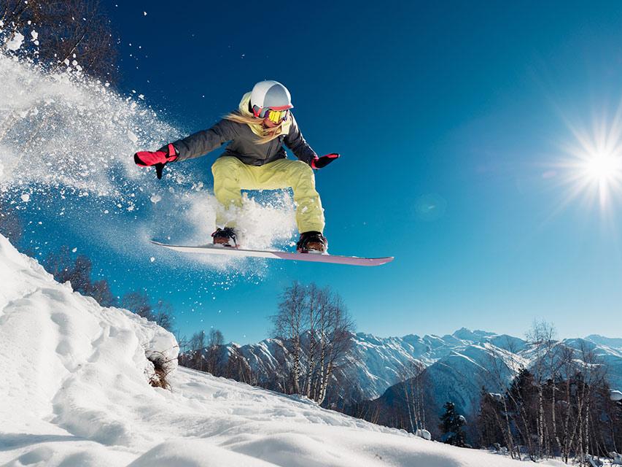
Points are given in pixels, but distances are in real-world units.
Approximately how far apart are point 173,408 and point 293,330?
1305 cm

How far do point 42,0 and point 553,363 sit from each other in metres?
21.1

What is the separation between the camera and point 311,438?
112 centimetres

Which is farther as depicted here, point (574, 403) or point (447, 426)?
point (447, 426)

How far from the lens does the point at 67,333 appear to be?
8.75ft

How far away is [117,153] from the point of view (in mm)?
6909

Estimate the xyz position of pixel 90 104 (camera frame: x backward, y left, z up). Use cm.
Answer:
(-870, 587, 344)

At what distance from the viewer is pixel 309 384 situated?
13678mm

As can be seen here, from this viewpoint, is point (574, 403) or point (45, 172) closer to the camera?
point (45, 172)

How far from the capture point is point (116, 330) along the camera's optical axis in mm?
3548

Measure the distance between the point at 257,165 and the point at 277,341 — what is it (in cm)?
1311

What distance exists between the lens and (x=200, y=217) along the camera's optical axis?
508cm

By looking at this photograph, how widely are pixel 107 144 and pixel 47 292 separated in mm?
5721

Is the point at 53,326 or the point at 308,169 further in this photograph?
the point at 308,169

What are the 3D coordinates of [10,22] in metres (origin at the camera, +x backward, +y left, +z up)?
(-7.32, 6.68, 4.69)

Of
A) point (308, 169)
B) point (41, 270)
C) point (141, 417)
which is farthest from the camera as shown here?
point (41, 270)

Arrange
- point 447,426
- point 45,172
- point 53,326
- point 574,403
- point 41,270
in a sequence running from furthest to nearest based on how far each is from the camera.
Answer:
point 447,426 → point 574,403 → point 45,172 → point 41,270 → point 53,326

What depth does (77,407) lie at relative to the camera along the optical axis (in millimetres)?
1755

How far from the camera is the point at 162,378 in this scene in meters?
3.83

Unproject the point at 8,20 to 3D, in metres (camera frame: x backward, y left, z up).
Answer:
(-7.30, 6.71, 4.72)

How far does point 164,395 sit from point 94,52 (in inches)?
381

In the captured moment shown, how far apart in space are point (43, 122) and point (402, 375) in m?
22.5

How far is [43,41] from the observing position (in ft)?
25.9
